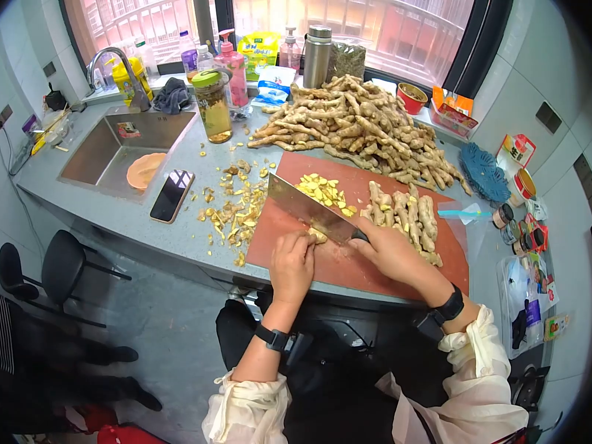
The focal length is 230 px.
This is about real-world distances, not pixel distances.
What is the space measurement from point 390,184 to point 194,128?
1.959ft

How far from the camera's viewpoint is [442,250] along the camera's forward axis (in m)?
0.467

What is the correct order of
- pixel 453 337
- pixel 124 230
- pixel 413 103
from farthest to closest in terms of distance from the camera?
1. pixel 413 103
2. pixel 124 230
3. pixel 453 337

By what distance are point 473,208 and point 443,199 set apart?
13.2 centimetres

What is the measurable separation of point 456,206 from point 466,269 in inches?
7.16

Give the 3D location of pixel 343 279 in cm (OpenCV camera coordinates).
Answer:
(9.5, 11.4, 43.4)

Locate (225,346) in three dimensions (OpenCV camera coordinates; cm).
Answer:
(-20.0, 36.7, 57.1)

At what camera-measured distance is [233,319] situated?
62.3 centimetres

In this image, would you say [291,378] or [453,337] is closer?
[453,337]

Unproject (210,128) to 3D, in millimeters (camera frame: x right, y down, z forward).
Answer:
(-224, -249, 536)

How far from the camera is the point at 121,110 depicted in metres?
0.681

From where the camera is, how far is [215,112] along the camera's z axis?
49.1 centimetres

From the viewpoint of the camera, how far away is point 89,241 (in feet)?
3.911

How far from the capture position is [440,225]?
499mm

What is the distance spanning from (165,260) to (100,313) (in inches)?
26.98

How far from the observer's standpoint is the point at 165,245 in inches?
17.53

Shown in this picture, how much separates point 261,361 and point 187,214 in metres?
0.354

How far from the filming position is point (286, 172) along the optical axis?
0.544m

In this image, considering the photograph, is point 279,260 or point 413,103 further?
point 413,103

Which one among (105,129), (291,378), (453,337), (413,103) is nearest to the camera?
(453,337)

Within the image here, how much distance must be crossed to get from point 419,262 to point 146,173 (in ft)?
3.078

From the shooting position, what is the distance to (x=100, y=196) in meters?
0.489

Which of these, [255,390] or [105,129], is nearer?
[255,390]
